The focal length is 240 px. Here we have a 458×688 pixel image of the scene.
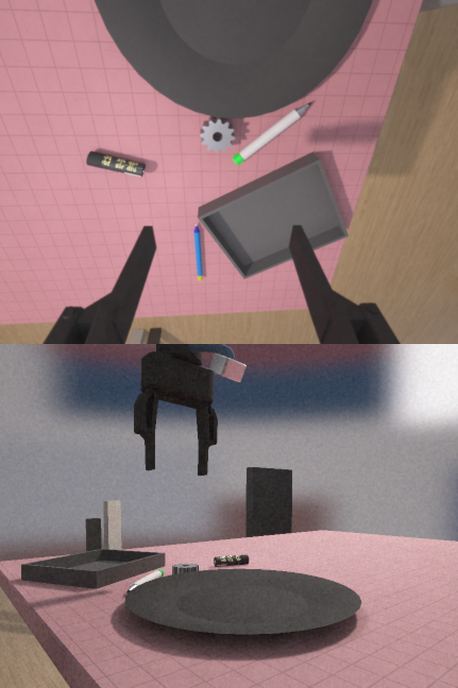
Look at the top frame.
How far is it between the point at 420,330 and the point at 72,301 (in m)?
2.707

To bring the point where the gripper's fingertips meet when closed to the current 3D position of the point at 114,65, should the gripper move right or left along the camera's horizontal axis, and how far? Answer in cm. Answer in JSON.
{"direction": "left", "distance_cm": 11.9}

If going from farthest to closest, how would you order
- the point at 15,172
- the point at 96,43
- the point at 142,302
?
the point at 142,302 → the point at 15,172 → the point at 96,43

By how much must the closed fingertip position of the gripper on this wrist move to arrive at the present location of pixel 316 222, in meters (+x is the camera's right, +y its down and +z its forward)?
(0.141, 0.036, 0.213)

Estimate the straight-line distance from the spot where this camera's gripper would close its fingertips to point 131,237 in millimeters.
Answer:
259

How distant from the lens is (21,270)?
37.8 centimetres

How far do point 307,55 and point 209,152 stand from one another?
0.514ft

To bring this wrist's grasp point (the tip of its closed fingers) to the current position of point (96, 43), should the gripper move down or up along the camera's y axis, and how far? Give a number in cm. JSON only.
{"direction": "up", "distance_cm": 17.6}

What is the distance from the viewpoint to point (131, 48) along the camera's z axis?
9.23 inches

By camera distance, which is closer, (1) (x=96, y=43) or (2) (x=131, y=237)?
(1) (x=96, y=43)

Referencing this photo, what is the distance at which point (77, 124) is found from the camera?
279 mm

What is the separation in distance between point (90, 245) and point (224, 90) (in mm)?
310

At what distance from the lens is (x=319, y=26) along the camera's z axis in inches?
9.48

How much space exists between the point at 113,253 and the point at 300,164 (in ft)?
1.045

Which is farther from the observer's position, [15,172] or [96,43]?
[15,172]

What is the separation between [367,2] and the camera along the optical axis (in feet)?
0.751

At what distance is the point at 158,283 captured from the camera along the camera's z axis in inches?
16.22

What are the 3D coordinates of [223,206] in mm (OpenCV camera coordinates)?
(-8, 46, 316)

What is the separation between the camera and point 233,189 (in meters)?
0.334

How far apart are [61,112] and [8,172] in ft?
0.384

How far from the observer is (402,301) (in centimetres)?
179.1

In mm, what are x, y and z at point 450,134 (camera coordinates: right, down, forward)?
(1103, -187, 1170)

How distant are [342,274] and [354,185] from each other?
153.8cm

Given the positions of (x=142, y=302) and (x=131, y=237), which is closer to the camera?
(x=131, y=237)

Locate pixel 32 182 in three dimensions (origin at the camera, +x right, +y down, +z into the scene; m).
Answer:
(-0.258, 0.014, 0.309)

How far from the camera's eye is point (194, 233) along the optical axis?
35.5 centimetres

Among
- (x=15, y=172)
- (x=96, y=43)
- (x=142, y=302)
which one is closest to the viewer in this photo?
(x=96, y=43)
